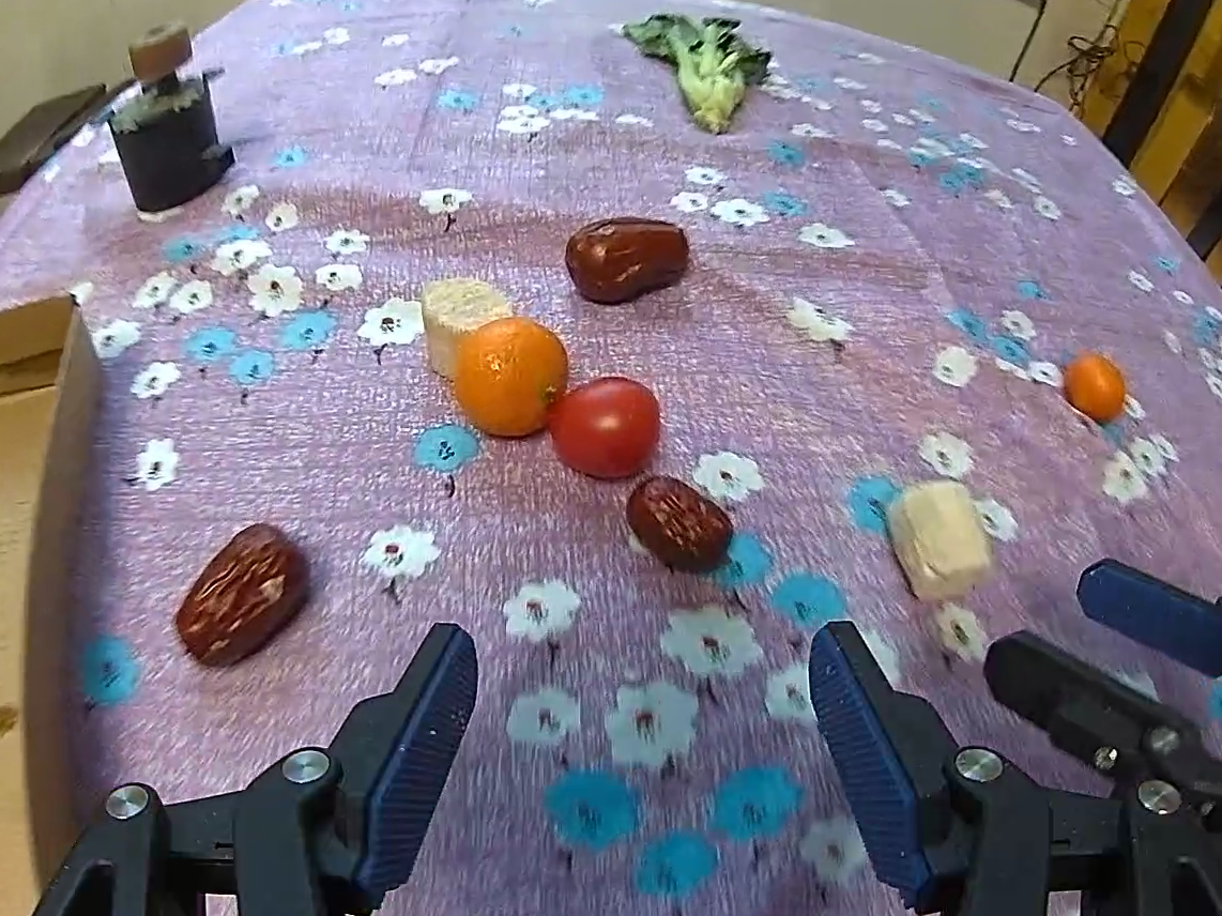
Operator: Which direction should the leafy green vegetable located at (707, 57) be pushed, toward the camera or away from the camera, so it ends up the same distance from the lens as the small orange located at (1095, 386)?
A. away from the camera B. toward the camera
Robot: B.
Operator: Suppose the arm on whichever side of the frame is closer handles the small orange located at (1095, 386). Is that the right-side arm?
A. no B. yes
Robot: B.
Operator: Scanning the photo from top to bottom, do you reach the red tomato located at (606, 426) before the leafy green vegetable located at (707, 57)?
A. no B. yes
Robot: A.
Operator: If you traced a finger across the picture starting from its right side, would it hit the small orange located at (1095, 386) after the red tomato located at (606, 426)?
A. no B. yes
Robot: A.
